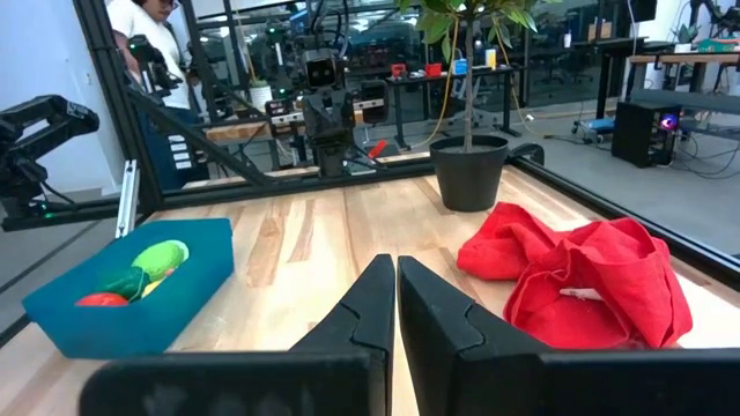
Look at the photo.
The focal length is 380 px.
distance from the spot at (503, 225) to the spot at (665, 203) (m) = 2.8
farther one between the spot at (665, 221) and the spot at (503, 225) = spot at (665, 221)
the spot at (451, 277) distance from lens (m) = 0.4
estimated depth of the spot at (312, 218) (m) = 0.6
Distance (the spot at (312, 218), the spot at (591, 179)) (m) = 3.1
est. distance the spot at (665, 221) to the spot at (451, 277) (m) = 2.5
